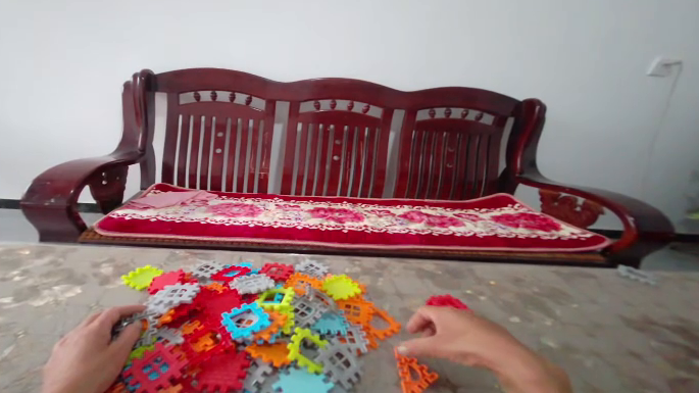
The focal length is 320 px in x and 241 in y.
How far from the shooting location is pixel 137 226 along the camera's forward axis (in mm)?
834

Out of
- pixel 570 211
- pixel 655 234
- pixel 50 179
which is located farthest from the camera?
pixel 570 211

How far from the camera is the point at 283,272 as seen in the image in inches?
20.92

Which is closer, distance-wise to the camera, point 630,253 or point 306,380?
point 306,380

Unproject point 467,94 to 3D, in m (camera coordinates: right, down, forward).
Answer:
(0.487, -0.586, 1.462)

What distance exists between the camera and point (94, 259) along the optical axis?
1.641 feet

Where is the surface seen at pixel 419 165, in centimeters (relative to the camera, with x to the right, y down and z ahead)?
(28.9, -18.8, 149.3)

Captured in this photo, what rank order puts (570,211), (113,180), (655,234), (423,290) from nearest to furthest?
(423,290) < (113,180) < (655,234) < (570,211)

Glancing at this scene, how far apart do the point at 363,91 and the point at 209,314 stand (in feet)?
4.014

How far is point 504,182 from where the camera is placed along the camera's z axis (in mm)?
1601

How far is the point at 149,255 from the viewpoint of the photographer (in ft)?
1.767

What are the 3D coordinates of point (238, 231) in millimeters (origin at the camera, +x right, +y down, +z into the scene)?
(-317, 132, 877)

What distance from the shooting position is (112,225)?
0.808 metres

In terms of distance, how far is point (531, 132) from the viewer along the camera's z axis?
1.506m

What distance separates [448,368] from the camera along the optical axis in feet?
1.458

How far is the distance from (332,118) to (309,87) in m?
0.192

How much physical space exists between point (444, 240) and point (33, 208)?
1152 millimetres

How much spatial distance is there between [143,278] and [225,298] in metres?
0.164

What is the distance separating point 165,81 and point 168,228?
2.660 ft

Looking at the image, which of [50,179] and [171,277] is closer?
[171,277]

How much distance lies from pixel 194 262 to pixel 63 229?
52.8 centimetres

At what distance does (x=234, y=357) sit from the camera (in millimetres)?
369

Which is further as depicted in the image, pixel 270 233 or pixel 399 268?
pixel 270 233
